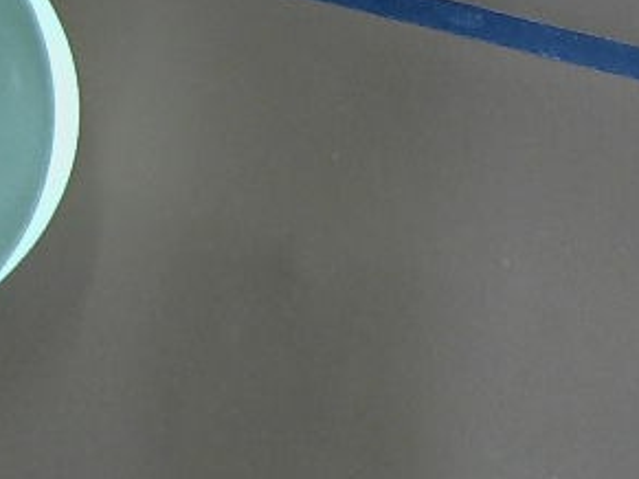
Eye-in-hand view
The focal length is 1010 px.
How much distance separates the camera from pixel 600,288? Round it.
roughly 12 inches
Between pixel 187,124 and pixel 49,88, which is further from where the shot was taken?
pixel 187,124
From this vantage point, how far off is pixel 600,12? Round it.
roughly 12 inches
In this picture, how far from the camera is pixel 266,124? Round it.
roughly 13 inches
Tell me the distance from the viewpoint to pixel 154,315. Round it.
roughly 13 inches
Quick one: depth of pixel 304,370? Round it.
roughly 13 inches
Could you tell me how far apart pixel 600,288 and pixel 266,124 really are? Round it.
roughly 5 inches
